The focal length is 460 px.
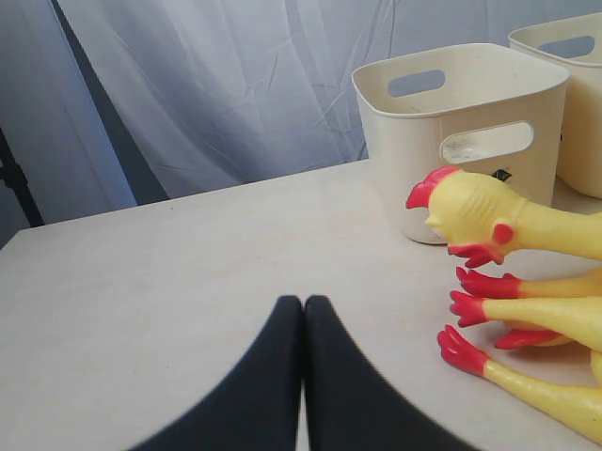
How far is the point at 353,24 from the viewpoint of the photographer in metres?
0.738

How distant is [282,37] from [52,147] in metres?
0.595

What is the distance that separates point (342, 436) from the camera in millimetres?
61

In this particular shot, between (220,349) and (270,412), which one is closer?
(270,412)

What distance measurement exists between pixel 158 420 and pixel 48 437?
0.286 feet

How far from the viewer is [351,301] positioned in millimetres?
425

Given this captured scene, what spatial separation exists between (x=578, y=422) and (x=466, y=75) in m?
0.443

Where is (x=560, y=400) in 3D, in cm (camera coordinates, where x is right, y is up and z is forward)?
(15.6, -11.8, 28.0)

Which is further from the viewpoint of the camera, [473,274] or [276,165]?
[276,165]

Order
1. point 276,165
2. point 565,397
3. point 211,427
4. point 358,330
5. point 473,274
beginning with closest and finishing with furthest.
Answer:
point 211,427
point 565,397
point 473,274
point 358,330
point 276,165

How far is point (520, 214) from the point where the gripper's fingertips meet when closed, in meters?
0.197

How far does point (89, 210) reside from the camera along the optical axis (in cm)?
109.9

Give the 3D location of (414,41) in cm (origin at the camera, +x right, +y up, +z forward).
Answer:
(18.5, 26.3, 75.3)

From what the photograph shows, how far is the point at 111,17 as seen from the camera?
797 millimetres

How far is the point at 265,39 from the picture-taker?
0.759 m

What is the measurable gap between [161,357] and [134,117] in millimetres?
618

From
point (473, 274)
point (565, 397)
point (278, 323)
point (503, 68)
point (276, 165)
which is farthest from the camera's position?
point (276, 165)

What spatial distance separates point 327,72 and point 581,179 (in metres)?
0.432

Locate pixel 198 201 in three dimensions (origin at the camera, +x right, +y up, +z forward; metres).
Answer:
(-0.150, 0.004, 0.681)

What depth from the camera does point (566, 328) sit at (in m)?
0.272

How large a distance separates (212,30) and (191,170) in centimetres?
29.6

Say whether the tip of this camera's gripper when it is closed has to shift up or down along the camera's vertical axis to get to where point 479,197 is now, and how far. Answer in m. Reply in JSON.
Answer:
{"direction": "up", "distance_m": 0.036}

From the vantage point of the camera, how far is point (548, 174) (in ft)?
1.437

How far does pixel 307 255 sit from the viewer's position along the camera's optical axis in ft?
1.654

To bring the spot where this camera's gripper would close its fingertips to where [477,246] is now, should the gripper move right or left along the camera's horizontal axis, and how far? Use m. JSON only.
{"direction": "right", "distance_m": 0.105}

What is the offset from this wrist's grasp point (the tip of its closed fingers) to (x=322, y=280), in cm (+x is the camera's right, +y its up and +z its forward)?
(2.0, -4.4, 34.0)

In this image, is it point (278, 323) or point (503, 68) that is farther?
point (503, 68)
